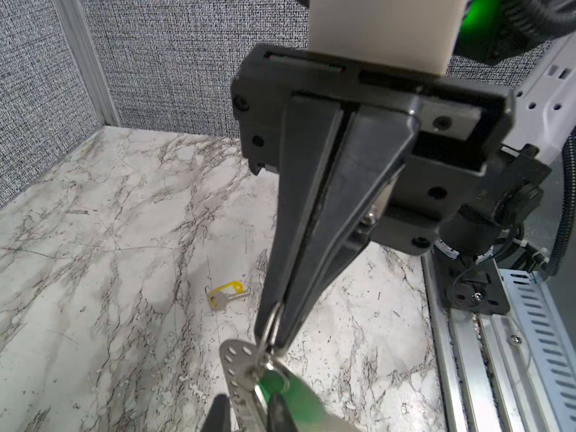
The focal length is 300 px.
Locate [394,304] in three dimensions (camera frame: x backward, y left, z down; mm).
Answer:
(-391, -128, 103)

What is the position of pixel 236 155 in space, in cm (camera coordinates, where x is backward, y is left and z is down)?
(-63.1, 11.0, -11.5)

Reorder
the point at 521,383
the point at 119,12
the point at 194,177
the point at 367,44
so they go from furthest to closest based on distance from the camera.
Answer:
the point at 119,12
the point at 194,177
the point at 521,383
the point at 367,44

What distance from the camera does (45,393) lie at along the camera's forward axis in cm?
27.9

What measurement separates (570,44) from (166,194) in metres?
0.53

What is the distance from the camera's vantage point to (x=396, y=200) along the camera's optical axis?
0.15m

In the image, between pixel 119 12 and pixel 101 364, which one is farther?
pixel 119 12

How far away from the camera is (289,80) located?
0.12 metres

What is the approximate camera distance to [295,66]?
0.408 ft

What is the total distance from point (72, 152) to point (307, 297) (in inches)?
29.14

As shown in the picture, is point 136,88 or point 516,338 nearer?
point 516,338

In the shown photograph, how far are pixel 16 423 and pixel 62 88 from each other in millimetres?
643

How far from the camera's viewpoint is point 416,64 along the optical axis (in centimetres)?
12.4

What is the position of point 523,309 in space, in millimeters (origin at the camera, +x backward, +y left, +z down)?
(-397, -274, 105)

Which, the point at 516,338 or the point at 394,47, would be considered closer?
the point at 394,47

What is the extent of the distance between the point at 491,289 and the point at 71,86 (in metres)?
0.87

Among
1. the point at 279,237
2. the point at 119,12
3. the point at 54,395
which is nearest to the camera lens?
the point at 279,237

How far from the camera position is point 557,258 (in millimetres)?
379

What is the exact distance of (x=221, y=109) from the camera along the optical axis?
0.72m

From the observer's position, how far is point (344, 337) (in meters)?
0.35

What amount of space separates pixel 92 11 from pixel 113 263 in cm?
55.7

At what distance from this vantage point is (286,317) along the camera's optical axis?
0.09 metres

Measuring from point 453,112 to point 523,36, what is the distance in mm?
89
